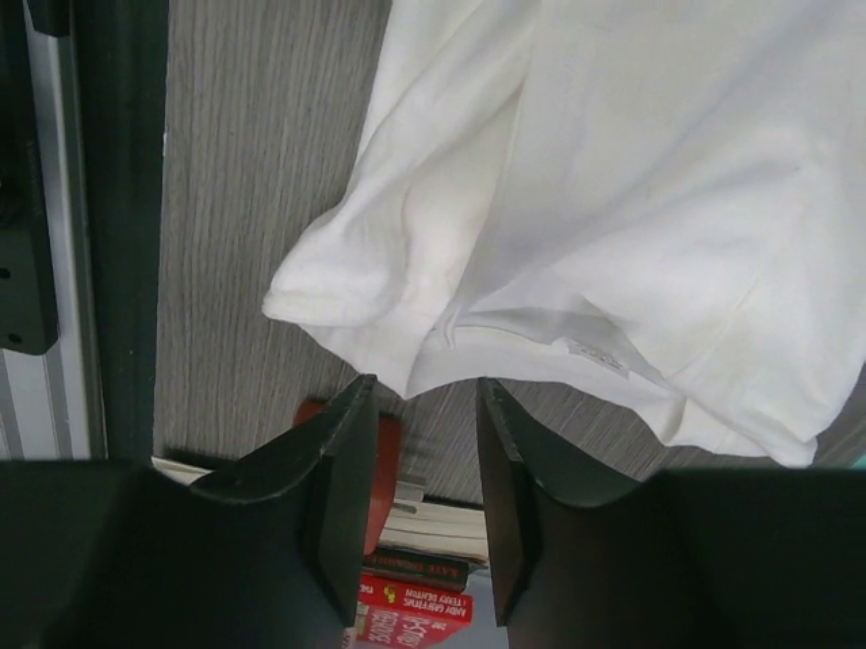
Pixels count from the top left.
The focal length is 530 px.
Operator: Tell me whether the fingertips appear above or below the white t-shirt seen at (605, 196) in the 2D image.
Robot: The fingertips appear below the white t-shirt seen at (605, 196) in the 2D image.
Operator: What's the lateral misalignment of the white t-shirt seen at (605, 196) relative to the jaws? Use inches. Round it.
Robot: My estimate is 3 in to the right.
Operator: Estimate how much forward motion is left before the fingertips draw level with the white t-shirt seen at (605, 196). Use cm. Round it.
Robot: Around 9 cm to go.
